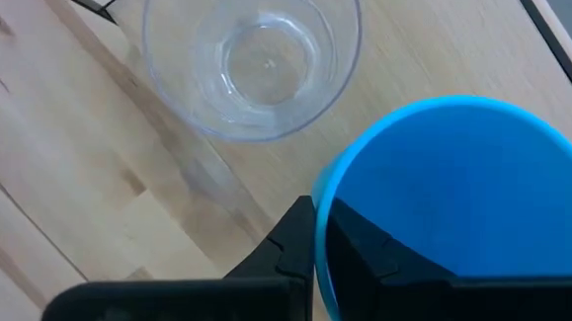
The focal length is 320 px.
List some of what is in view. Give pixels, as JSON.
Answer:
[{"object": "small clear cup", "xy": [252, 52]}]

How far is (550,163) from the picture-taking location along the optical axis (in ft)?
0.349

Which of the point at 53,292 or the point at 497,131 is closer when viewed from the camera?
the point at 497,131

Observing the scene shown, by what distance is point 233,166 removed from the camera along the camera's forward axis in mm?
242

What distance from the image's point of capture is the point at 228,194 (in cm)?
24.5

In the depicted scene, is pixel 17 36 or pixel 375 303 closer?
pixel 375 303

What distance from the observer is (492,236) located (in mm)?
128

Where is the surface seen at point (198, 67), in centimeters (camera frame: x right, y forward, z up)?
(-5.1, 18.9, 5.4)

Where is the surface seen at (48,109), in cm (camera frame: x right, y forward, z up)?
(-17.4, 23.8, 3.8)

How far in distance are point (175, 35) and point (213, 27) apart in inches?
0.90

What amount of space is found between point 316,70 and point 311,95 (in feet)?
0.049

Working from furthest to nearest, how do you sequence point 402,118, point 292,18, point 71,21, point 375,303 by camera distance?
point 71,21 > point 292,18 > point 402,118 > point 375,303

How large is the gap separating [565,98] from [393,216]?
0.499 feet

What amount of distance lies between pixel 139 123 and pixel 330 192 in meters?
0.195

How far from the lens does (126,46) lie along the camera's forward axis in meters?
0.232

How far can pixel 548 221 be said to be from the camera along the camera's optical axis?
0.367 feet

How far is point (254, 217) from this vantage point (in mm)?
247

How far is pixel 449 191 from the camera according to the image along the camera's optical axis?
0.137m
